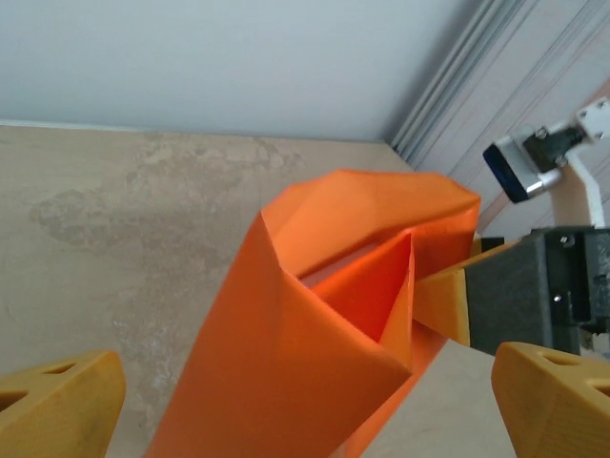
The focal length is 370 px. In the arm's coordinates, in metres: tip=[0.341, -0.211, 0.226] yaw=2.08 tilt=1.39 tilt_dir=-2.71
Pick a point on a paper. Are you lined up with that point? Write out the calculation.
Paper: pixel (286, 363)
Where the gripper would land if it went straight down: (265, 413)
Gap right in the picture ≈ 0.000 m
Gap up in the picture ≈ 0.008 m
Picture right, in the arm's axes = (cos(yaw), sin(yaw)) = (cos(2.08), sin(2.08)) = (-0.487, 0.873)
Picture up, in the arm's axes = (-sin(yaw), cos(yaw)) = (-0.873, -0.487)
Move = gap right × picture right + gap up × picture up = 0.000 × (-0.487, 0.873) + 0.008 × (-0.873, -0.487) = (-0.007, -0.004) m
New position = tip + move = (0.341, -0.211) + (-0.007, -0.004) = (0.334, -0.215) m
Distance to move = √((-0.007)² + (-0.004)²) = 0.008 m
Lined up (within 0.02 m)? 0.008 < 0.02, so yes
